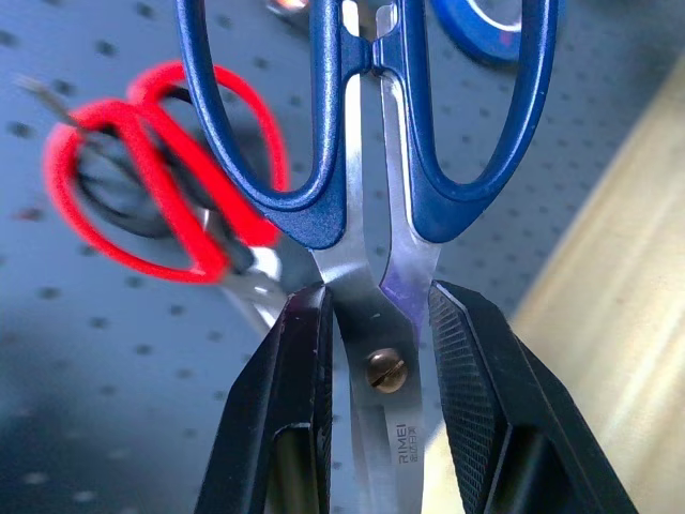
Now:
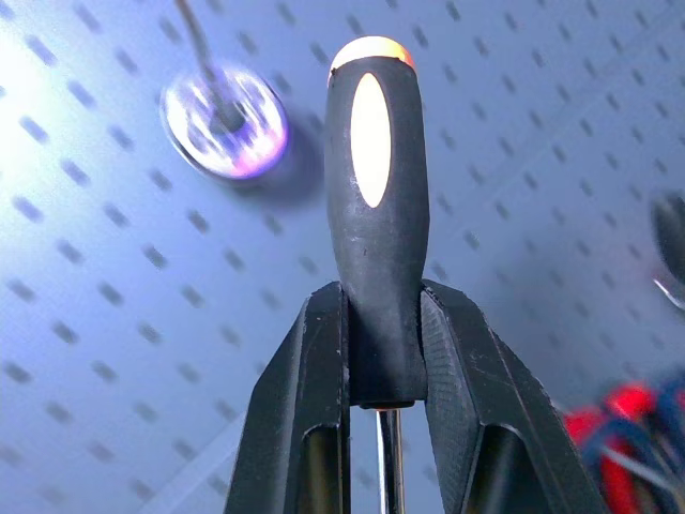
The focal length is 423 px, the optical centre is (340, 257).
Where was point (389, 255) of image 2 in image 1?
moved
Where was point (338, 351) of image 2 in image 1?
on the gripper
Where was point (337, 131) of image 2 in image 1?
moved
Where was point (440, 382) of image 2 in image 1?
on the gripper
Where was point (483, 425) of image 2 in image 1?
on the gripper
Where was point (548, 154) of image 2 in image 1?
out of view
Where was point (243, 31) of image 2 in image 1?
out of view
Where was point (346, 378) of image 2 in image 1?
on the gripper
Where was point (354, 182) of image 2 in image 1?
moved
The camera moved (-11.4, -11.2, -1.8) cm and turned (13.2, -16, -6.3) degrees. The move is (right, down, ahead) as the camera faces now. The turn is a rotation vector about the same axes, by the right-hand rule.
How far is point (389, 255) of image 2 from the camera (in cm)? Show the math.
Match in image 1: it moved, so can't triangulate
Depth by eye: about 9.1 cm
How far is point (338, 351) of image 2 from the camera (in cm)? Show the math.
Match in image 1: it moves with the camera, so can't triangulate
Depth by eye: about 7.1 cm
